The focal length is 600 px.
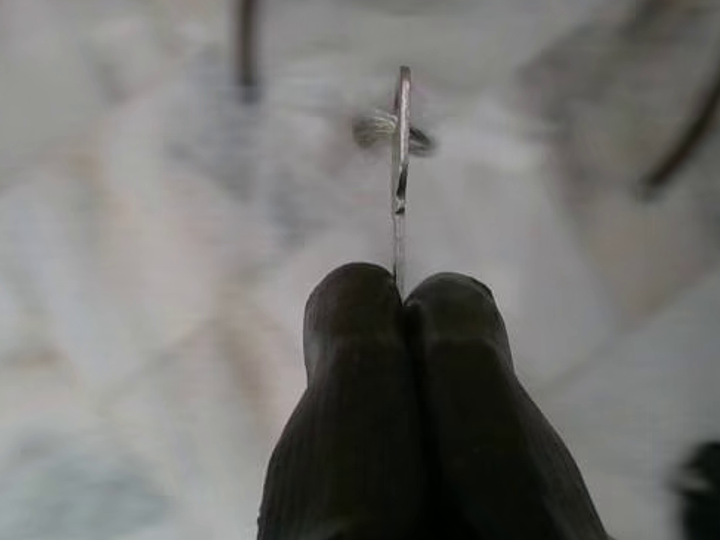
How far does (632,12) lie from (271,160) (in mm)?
493

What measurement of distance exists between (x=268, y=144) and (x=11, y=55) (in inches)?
14.95

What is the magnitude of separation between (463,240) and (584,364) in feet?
0.616

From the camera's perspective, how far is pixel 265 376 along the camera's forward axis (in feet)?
2.107

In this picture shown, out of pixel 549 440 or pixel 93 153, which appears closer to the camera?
pixel 549 440

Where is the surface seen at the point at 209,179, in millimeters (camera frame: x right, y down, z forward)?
(-176, -105, 699)

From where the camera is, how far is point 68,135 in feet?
2.481

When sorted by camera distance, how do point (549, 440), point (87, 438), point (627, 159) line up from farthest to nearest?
point (627, 159), point (87, 438), point (549, 440)

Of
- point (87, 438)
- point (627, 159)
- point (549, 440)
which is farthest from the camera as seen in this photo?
point (627, 159)

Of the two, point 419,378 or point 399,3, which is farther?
point 399,3

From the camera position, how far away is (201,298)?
2.177ft

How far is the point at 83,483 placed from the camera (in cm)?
62.5

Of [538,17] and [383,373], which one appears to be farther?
[538,17]

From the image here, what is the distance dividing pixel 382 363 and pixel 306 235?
602 mm

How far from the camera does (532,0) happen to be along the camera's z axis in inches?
30.15

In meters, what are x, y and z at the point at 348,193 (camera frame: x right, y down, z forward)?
(-0.013, -0.086, 0.676)

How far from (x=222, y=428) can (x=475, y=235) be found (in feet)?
1.136

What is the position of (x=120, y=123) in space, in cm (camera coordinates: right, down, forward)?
(-29.9, -18.3, 74.8)

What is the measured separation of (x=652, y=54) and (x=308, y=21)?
0.431 meters

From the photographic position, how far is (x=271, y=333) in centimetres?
65.0

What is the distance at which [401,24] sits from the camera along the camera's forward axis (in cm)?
75.5

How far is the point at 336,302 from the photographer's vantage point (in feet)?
0.282

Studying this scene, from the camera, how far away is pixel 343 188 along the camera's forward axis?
0.678 meters
